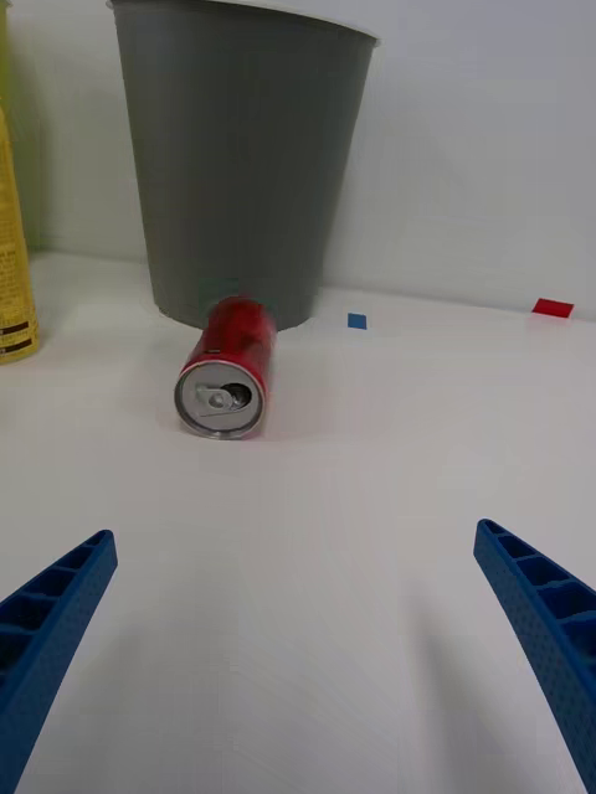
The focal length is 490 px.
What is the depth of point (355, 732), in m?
0.162
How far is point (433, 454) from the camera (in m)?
0.306
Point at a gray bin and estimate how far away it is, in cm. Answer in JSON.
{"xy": [242, 161], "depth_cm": 35.1}
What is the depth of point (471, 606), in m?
0.210
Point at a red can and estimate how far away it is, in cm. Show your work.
Position in the image: (226, 365)
Edges: (188, 362), (269, 373)
Apparent size = sqrt((269 - 188)^2 + (373 - 362)^2) = 82 px
Physical size: about 4.9 cm
Depth = focal length * physical size / apparent size = 490 * 4.9 / 82 = 29.3 cm
